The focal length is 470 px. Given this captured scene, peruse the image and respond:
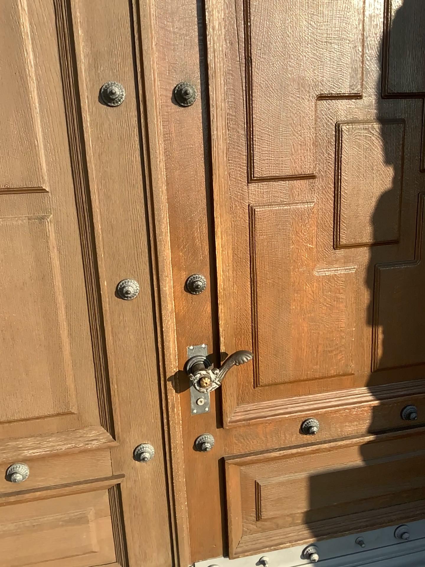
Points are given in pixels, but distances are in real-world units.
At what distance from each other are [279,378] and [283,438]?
0.71ft

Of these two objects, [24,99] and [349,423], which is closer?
[24,99]

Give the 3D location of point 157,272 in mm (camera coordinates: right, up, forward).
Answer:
(-155, 14, 1343)

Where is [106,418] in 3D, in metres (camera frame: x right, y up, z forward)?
(-0.32, -0.43, 1.42)

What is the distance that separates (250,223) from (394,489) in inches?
44.8

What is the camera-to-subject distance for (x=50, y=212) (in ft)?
4.15

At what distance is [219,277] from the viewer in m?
1.39

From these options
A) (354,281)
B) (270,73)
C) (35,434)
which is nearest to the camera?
(270,73)

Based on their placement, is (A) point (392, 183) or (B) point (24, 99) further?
(A) point (392, 183)

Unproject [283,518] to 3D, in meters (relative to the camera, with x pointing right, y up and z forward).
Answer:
(0.25, -0.85, 1.66)

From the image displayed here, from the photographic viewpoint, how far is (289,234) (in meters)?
1.41

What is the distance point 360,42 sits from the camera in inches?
52.6

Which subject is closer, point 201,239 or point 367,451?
point 201,239

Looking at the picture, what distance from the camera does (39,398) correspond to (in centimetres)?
137

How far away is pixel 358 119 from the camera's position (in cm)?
138

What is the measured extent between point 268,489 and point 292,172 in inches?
41.8

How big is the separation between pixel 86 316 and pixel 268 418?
668 mm

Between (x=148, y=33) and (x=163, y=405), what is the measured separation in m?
1.03

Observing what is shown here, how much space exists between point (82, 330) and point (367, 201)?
0.94 meters

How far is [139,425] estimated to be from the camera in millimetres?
1446

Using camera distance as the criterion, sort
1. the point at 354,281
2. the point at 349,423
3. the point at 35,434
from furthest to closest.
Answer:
the point at 349,423, the point at 354,281, the point at 35,434

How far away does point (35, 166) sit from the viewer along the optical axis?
4.02ft

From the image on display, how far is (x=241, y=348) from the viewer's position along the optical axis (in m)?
1.48
